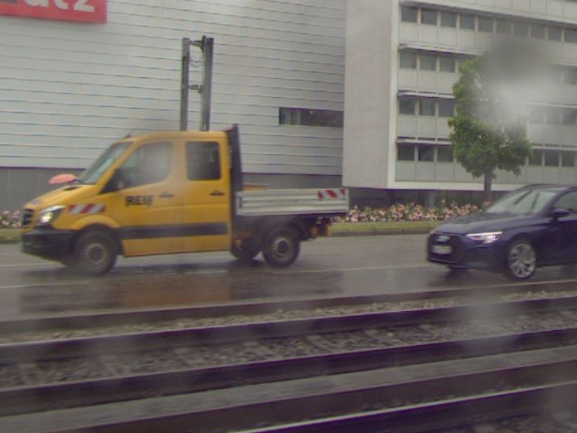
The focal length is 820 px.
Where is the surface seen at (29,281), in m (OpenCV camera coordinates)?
(-3.60, 0.86, 11.84)

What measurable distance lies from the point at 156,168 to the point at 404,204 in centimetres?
1921

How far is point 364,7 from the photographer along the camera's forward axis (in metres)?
64.0

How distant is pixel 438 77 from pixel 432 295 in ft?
179

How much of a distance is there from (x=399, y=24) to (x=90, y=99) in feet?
86.9

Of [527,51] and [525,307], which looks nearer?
[525,307]

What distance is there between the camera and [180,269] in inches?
531

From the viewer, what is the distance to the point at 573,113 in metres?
68.4

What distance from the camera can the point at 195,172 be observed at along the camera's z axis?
14.0 m

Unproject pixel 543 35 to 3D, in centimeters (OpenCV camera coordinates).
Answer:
(2150, -1466, 6663)

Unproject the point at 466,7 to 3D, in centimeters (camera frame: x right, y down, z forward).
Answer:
(1418, -1596, 6326)

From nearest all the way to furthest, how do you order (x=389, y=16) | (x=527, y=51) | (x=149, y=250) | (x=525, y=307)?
(x=525, y=307) → (x=149, y=250) → (x=389, y=16) → (x=527, y=51)

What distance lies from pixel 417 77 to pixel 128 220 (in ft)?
168

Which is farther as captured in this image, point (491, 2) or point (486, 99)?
point (491, 2)

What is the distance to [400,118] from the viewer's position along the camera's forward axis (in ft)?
202

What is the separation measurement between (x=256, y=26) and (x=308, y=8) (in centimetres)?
563

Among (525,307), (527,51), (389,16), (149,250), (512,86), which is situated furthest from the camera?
(527,51)

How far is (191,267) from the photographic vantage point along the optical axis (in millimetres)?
13700

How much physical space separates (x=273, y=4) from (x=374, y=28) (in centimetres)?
1528

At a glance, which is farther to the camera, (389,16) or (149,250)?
(389,16)

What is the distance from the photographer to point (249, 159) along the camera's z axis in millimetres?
14292

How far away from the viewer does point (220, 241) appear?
14.2 meters

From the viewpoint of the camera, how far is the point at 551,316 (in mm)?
8995
